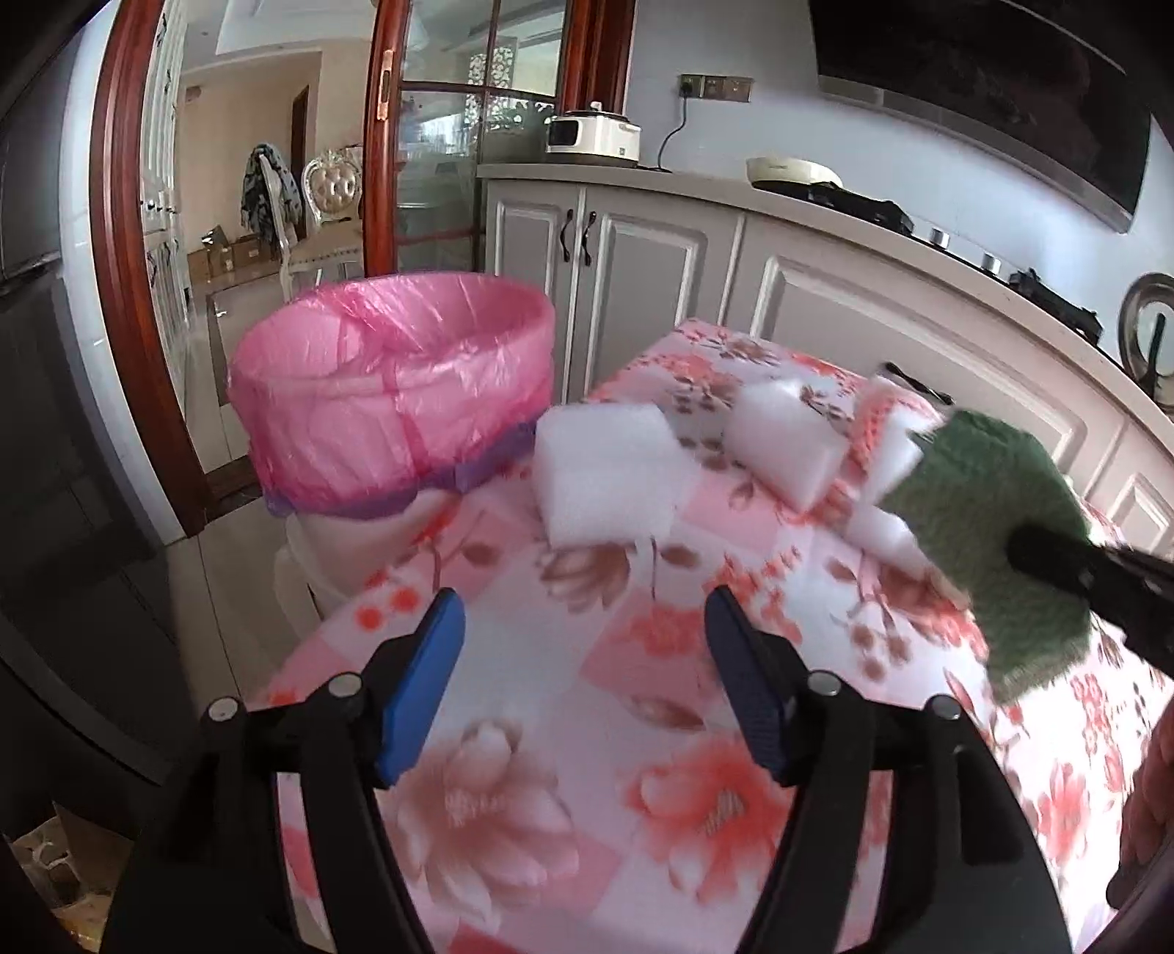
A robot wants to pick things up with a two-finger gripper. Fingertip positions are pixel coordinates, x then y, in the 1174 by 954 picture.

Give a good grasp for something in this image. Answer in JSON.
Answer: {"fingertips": [[518, 482], [688, 500]]}

